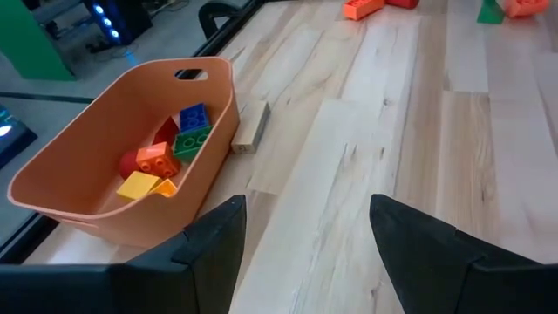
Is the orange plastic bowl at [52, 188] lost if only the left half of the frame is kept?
no

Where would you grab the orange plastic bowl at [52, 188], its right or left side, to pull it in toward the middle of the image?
right

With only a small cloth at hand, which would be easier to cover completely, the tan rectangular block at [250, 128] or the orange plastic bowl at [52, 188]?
the tan rectangular block

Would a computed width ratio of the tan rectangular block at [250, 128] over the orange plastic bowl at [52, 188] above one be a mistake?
yes

